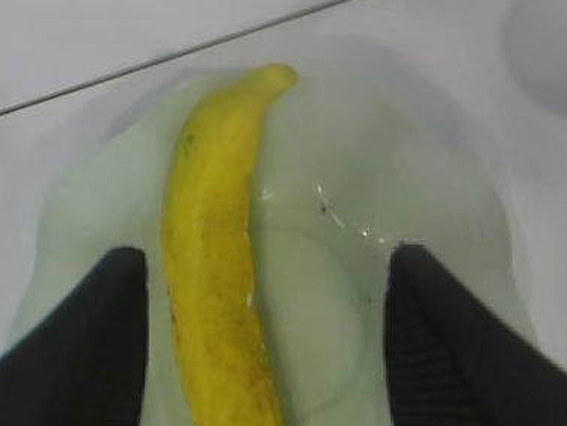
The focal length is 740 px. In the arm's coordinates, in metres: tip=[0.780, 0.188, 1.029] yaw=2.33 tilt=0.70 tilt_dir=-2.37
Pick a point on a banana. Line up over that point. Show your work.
Banana: pixel (220, 280)
Where the gripper would land: (265, 338)
Error right in the picture ≈ -0.020 m
Error up in the picture ≈ 0.023 m
Picture right, in the arm's axes = (cos(yaw), sin(yaw)) = (cos(2.33), sin(2.33)) = (-0.688, 0.725)
Picture up, in the arm's axes = (-sin(yaw), cos(yaw)) = (-0.725, -0.688)
Move = error right · picture right + error up · picture up = -0.020 · (-0.688, 0.725) + 0.023 · (-0.725, -0.688) = (-0.003, -0.030) m
Goal = tip + move = (0.780, 0.188) + (-0.003, -0.030) = (0.777, 0.158) m
Length of the move = √((-0.003)² + (-0.030)²) = 0.030 m
Lined up already (within 0.02 m)? 0.030 ≥ 0.02, so no
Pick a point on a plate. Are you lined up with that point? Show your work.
Plate: pixel (435, 206)
Where the gripper would land: (265, 338)
Error right in the picture ≈ 0.077 m
Error up in the picture ≈ 0.058 m
Picture right, in the arm's axes = (cos(yaw), sin(yaw)) = (cos(2.33), sin(2.33)) = (-0.688, 0.725)
Picture up, in the arm's axes = (-sin(yaw), cos(yaw)) = (-0.725, -0.688)
Move = error right · picture right + error up · picture up = 0.077 · (-0.688, 0.725) + 0.058 · (-0.725, -0.688) = (-0.095, 0.016) m
Goal = tip + move = (0.780, 0.188) + (-0.095, 0.016) = (0.685, 0.204) m
Length of the move = √((-0.095)² + 0.016²) = 0.096 m
Lined up (within 0.02 m)? 0.096 ≥ 0.02, so no
